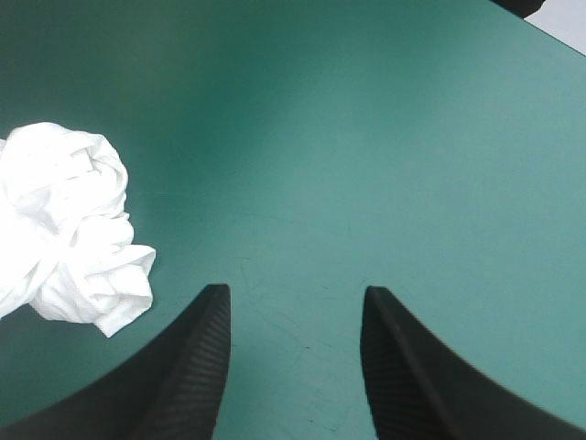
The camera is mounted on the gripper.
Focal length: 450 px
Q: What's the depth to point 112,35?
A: 19.2 inches
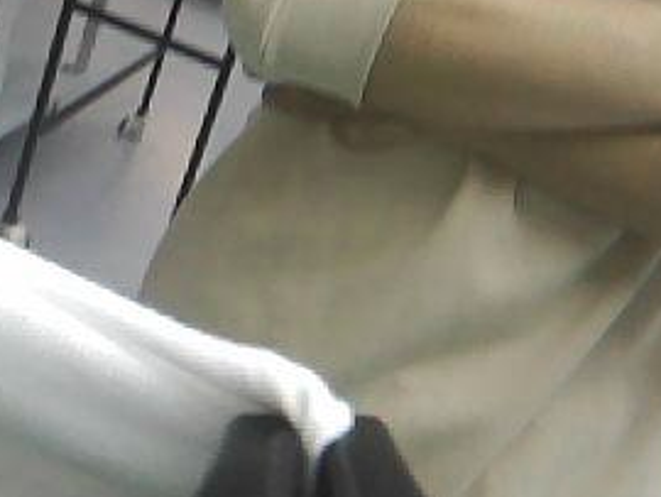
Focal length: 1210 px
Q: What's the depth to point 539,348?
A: 23.1 inches
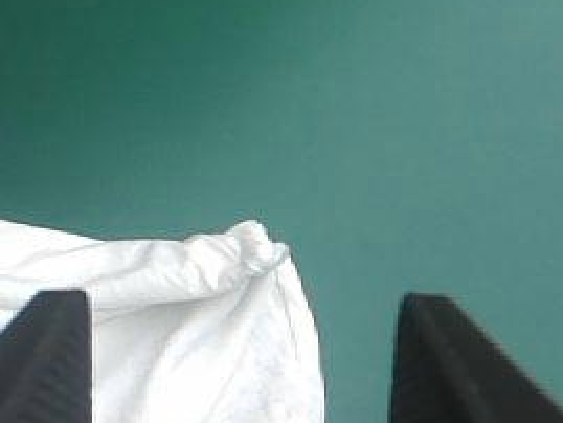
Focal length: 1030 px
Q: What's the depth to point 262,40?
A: 23.0 inches
